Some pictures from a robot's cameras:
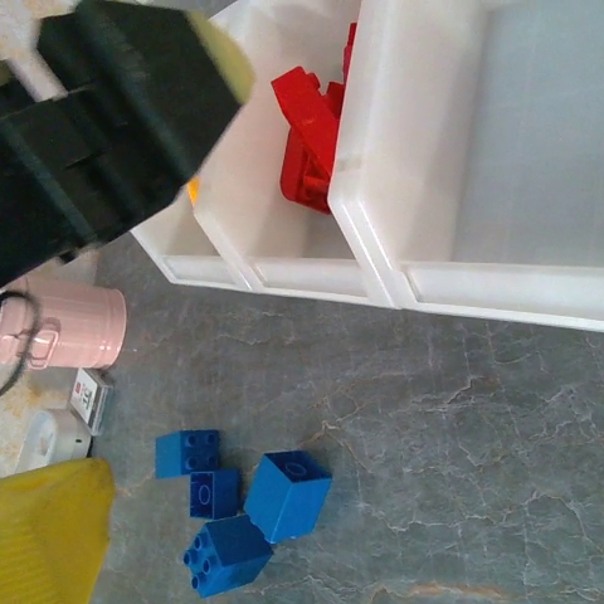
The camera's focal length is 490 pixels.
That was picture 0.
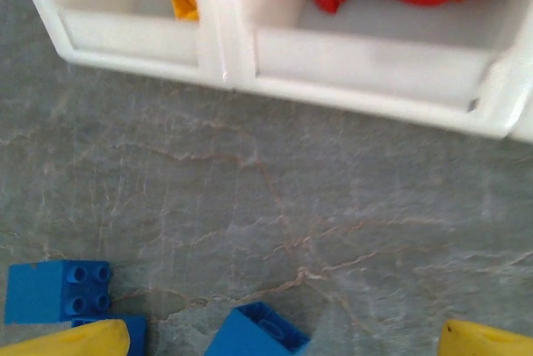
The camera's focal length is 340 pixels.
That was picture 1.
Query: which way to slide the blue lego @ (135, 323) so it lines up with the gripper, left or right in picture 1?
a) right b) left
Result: a)
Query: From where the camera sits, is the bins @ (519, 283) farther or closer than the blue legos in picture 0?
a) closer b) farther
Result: a)
